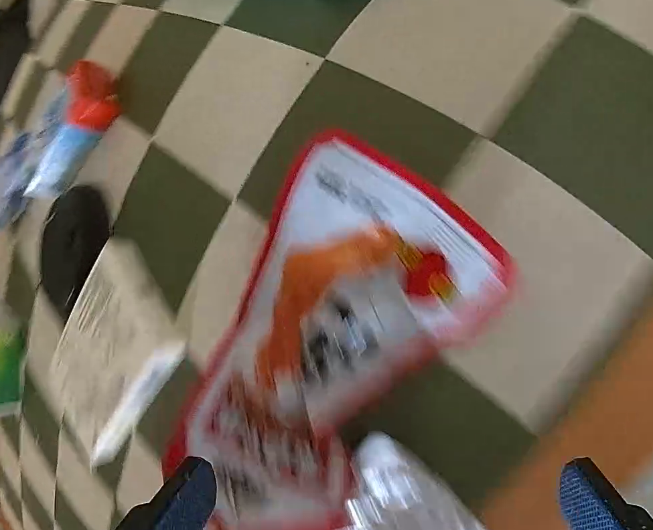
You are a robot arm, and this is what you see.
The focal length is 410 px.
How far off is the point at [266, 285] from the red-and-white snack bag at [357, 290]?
0.045 m.

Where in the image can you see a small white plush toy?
I'd need a view that shows the small white plush toy, and this one doesn't.

